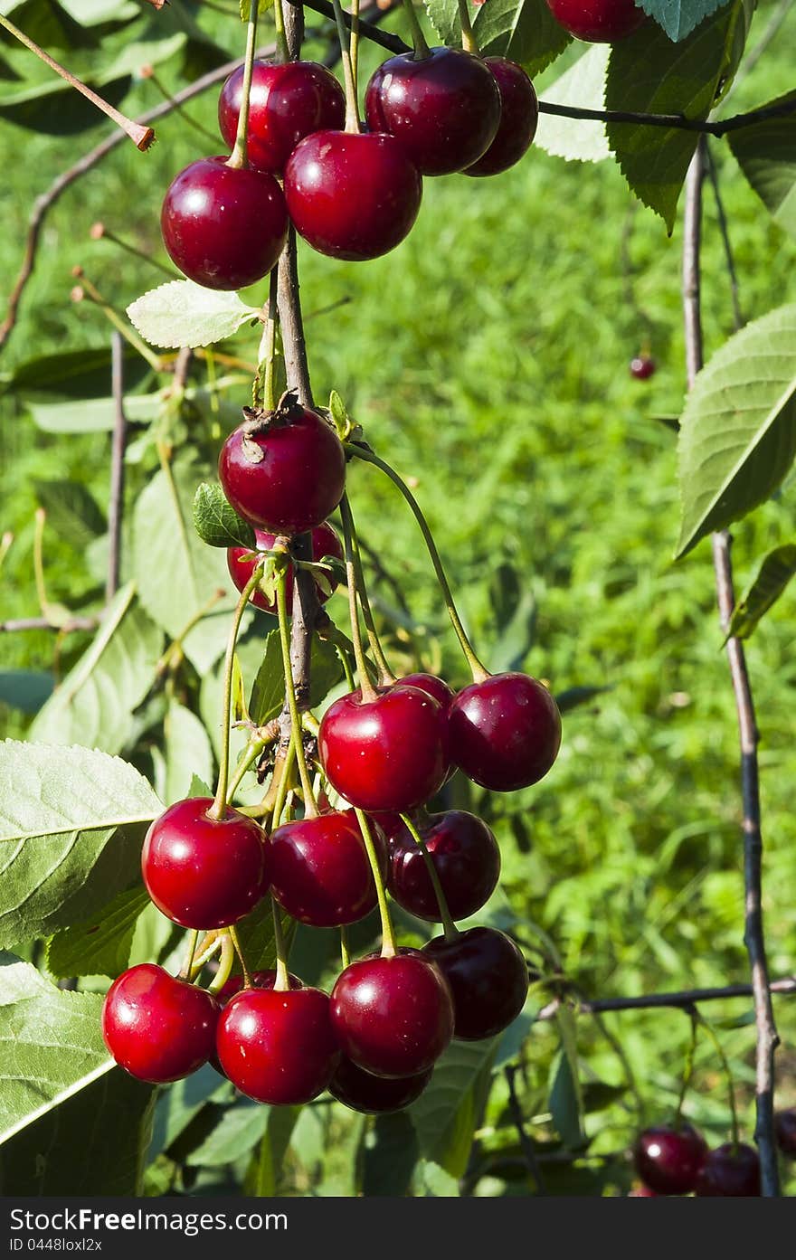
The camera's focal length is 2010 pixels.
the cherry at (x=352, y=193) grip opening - 20 mm
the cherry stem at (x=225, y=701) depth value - 301 mm
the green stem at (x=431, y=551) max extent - 43 mm
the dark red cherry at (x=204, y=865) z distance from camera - 287 mm
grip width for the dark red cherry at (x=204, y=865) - 19 mm
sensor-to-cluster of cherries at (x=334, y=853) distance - 292 mm
